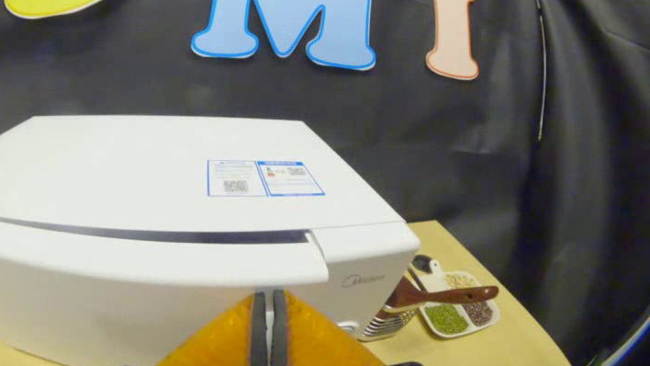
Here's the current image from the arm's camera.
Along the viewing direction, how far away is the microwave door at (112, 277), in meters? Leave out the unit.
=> 0.11
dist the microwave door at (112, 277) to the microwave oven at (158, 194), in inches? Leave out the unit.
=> 3
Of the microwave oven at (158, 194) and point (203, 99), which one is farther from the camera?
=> point (203, 99)
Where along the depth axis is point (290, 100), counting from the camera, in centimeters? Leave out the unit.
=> 54
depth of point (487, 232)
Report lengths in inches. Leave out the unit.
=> 31
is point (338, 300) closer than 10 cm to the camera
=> no
